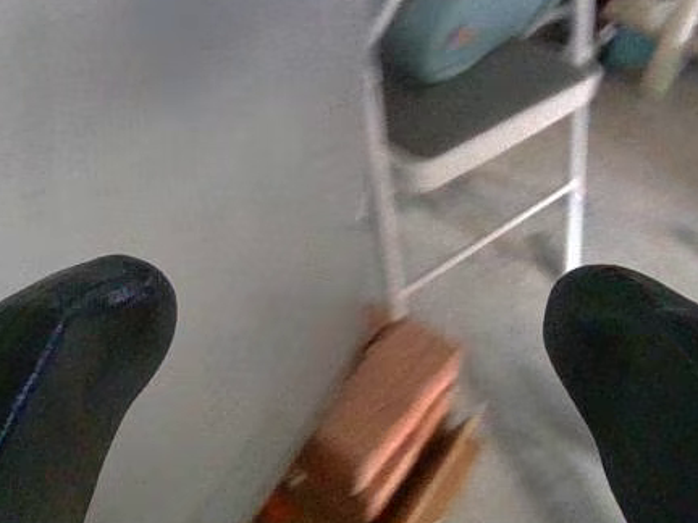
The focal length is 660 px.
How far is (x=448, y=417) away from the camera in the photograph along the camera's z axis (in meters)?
0.876

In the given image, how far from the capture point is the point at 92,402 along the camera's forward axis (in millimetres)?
78

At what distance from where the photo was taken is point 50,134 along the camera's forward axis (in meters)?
0.277

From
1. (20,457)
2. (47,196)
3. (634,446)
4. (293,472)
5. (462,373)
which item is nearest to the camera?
(20,457)

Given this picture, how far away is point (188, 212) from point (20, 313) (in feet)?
1.041

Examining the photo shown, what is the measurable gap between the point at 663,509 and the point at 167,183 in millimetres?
316

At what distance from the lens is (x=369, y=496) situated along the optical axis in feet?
2.418

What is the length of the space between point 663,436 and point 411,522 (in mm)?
756

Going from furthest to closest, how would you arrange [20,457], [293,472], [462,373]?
[462,373]
[293,472]
[20,457]

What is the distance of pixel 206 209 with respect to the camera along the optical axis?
39.4 centimetres

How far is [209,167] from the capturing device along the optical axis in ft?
1.259

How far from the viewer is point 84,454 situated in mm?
77

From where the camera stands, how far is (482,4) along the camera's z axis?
76.9 cm

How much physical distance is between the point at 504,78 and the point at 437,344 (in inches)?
14.33

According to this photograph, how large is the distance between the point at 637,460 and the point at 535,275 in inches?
42.57

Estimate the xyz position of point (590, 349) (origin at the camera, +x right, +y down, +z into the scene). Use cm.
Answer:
(3.4, 1.2, 9.5)

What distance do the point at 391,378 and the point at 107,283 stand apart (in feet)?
2.323

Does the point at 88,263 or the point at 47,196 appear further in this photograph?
the point at 47,196

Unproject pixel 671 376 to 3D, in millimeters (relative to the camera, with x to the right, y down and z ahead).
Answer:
(36, 13, 76)

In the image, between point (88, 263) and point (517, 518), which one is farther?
point (517, 518)

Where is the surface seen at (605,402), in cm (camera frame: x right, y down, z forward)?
(3.5, 1.9, 9.1)

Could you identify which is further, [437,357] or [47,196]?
[437,357]

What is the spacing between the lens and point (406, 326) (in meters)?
0.829
